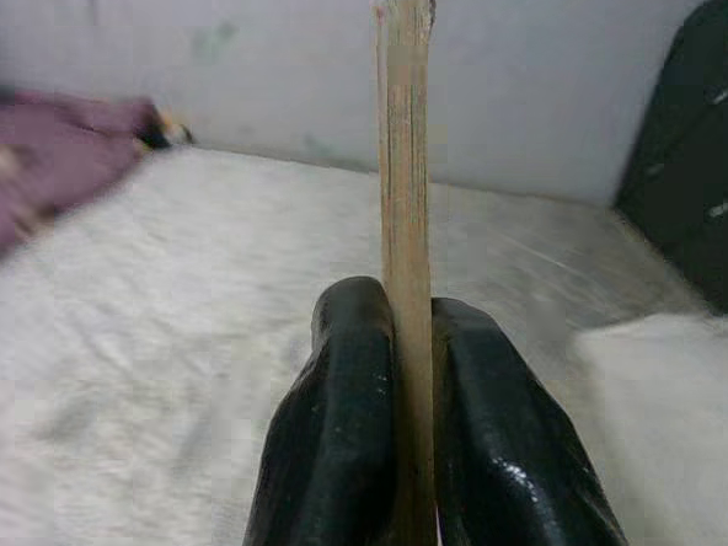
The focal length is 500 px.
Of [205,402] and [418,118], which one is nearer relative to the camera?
[418,118]

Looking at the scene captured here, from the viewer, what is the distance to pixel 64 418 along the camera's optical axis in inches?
21.70

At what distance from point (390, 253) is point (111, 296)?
2.527 ft

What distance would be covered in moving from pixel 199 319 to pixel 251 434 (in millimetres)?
236

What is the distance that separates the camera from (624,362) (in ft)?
2.107

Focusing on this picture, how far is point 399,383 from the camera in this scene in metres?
0.083

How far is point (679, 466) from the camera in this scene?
499 mm

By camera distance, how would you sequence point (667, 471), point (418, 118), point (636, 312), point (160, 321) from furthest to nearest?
point (636, 312)
point (160, 321)
point (667, 471)
point (418, 118)

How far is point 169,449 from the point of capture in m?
0.532

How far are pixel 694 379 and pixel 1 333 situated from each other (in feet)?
2.799

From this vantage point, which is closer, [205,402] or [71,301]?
[205,402]

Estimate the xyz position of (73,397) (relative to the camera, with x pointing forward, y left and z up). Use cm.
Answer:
(57.9, 33.4, -14.4)

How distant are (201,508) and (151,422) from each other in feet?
0.427

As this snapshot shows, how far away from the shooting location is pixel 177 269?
2.766ft

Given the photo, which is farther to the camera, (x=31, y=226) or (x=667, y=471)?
(x=31, y=226)

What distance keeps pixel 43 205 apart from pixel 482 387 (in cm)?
106.7

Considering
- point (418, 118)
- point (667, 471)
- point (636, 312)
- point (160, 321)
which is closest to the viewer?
point (418, 118)

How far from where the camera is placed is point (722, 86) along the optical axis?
96.2cm

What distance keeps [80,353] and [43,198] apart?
45.7 centimetres

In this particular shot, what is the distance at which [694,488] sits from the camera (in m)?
0.473

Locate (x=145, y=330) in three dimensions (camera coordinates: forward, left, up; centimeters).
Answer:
(69.7, 30.2, -7.9)

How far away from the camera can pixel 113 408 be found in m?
0.571

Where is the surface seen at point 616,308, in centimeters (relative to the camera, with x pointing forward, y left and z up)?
(89.7, -45.7, -6.3)
